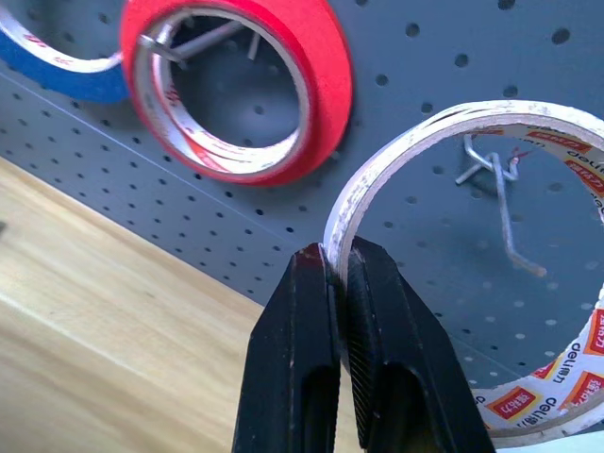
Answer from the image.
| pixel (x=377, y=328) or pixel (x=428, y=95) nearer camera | pixel (x=377, y=328) |
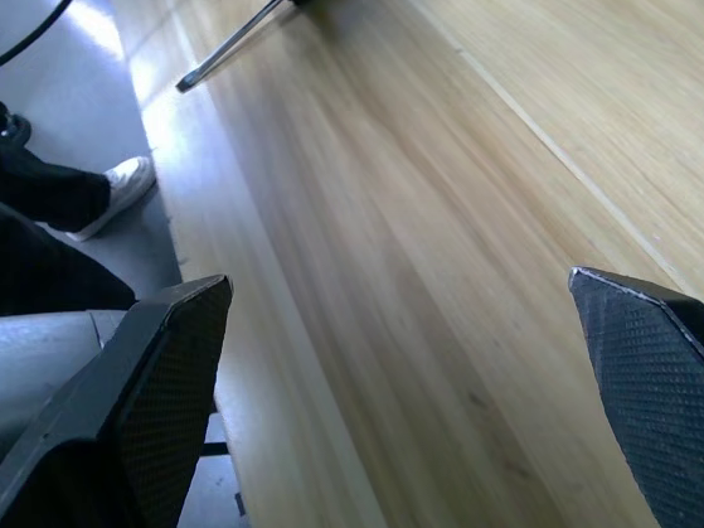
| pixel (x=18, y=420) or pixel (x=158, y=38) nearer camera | pixel (x=18, y=420) |
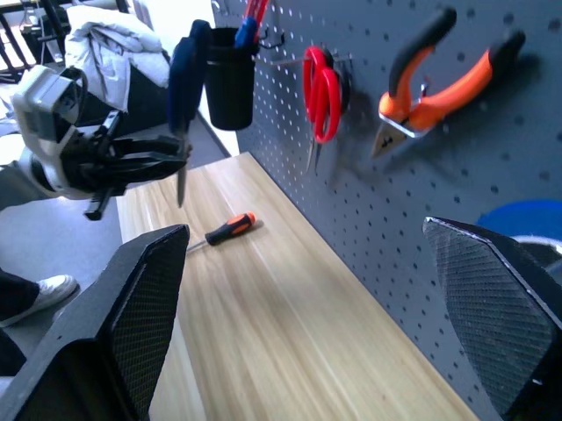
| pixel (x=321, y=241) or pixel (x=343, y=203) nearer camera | pixel (x=343, y=203) |
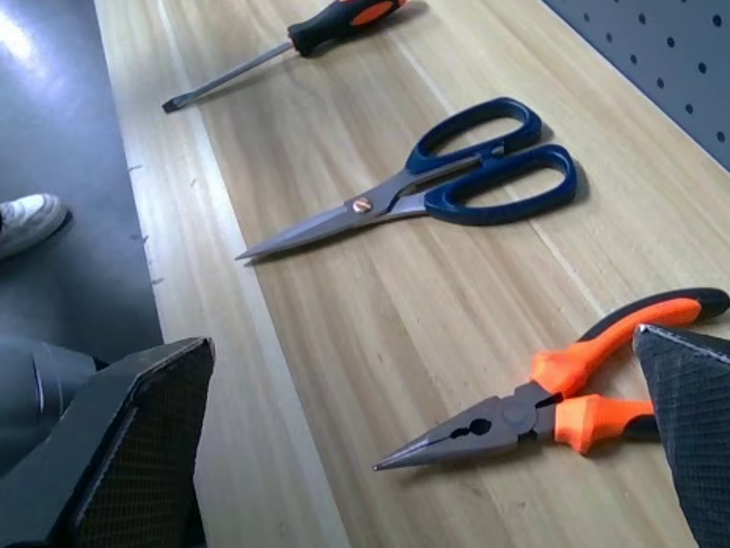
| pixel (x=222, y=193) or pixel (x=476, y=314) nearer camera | pixel (x=476, y=314) |
